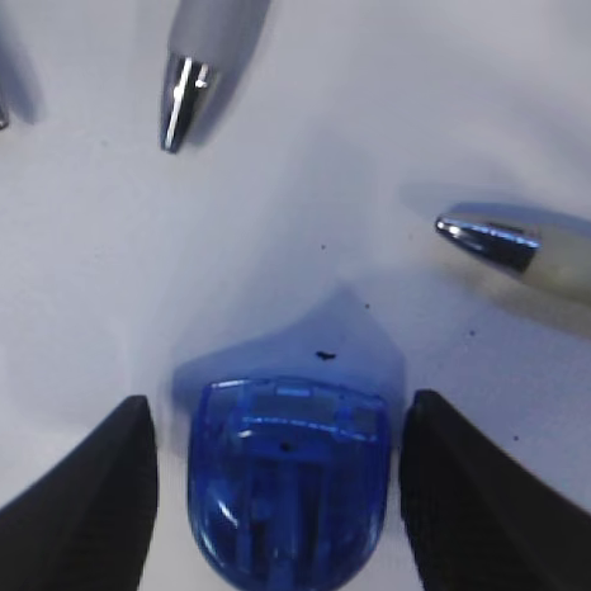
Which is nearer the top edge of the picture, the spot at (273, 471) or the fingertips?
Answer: the fingertips
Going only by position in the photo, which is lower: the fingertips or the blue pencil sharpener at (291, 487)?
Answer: the blue pencil sharpener at (291, 487)
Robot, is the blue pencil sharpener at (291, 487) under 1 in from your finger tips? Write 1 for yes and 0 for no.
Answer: 1
